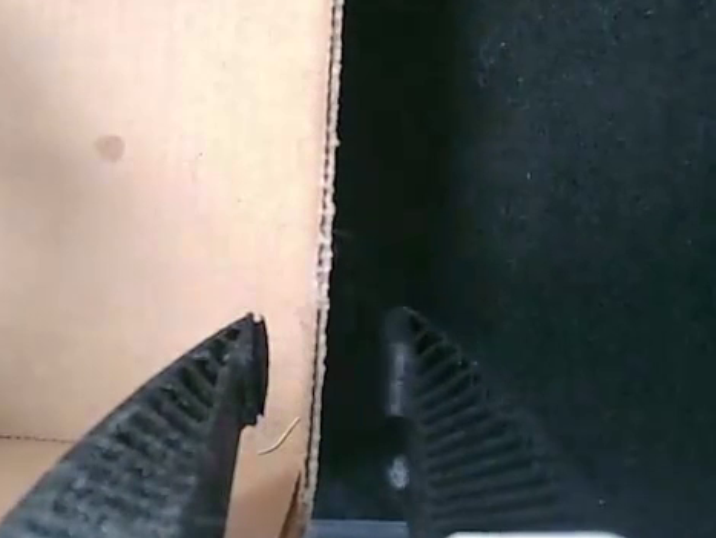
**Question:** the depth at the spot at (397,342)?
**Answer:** 12.4 cm

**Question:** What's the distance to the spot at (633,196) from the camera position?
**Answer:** 15.9 cm

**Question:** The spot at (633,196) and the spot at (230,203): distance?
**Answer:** 9.1 cm

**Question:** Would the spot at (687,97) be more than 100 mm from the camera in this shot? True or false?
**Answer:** true

